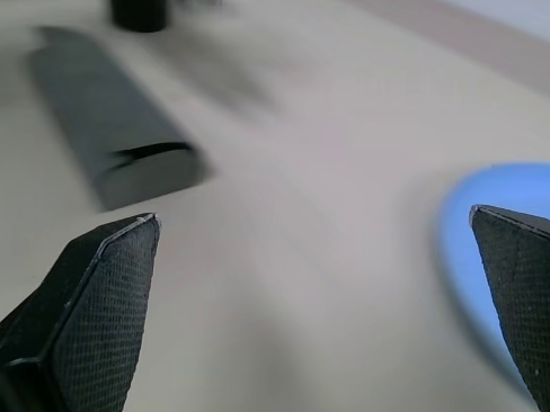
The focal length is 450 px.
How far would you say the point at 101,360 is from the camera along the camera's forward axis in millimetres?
68

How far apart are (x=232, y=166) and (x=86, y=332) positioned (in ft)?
0.706

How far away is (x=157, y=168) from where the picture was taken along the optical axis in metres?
0.239

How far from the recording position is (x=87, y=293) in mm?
65

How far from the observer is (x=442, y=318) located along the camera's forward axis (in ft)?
0.671

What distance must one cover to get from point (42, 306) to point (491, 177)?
0.272 metres

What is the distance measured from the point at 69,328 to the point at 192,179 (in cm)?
19.8

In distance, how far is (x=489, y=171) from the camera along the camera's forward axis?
0.908ft

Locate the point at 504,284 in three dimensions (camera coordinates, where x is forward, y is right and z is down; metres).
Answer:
(0.087, 0.045, 0.015)

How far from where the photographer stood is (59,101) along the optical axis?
277 millimetres

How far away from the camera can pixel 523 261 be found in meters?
0.081

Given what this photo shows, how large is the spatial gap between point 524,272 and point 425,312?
0.133 m

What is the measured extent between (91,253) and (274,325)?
0.130 meters

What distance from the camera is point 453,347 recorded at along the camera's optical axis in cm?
19.2

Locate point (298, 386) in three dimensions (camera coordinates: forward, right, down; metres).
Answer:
(0.169, 0.009, 0.068)

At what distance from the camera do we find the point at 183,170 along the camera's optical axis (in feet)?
0.817

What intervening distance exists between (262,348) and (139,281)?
4.11 inches

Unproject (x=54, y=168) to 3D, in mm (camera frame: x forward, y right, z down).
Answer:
(254, -127, -22)
